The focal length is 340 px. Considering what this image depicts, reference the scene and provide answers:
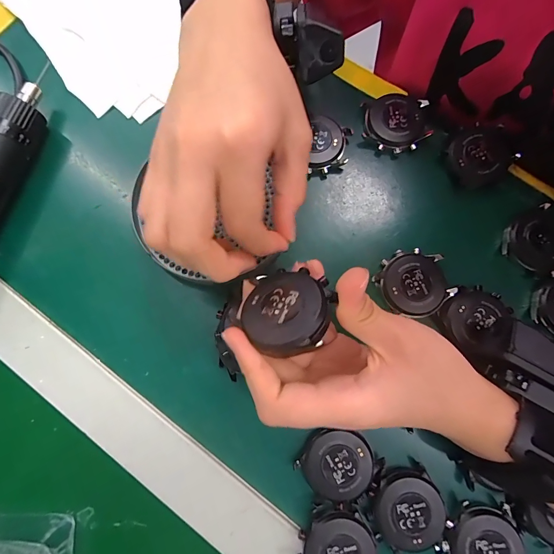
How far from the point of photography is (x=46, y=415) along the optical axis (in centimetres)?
23.8

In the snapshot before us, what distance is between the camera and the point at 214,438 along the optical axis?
0.228 m

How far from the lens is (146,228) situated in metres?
0.165

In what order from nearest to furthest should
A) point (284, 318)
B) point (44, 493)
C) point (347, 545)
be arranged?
point (284, 318) → point (347, 545) → point (44, 493)

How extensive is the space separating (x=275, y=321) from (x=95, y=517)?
192 millimetres

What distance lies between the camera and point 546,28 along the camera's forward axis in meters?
0.203

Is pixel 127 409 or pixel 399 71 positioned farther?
pixel 399 71

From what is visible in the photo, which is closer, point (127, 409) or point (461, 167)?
point (127, 409)

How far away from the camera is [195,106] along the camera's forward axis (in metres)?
0.152

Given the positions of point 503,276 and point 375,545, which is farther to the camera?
point 503,276

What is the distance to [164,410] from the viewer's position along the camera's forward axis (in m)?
0.230

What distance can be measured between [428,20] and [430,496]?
0.309 metres

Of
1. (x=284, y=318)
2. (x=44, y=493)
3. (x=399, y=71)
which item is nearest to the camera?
(x=284, y=318)

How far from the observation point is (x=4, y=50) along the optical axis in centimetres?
28.3

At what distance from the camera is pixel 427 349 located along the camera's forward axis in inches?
6.65

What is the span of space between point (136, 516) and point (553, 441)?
0.814 feet

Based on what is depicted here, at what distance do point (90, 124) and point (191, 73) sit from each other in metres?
0.157

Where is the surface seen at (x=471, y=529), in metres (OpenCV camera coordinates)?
(0.119, 0.155, 0.210)

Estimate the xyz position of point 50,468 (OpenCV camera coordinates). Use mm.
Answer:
(-154, 131, 233)

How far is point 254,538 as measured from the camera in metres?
0.215

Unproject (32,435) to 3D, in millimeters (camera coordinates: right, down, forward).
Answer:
(-169, 109, 236)

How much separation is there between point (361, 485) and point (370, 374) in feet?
0.327

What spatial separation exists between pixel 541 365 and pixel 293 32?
0.794 feet
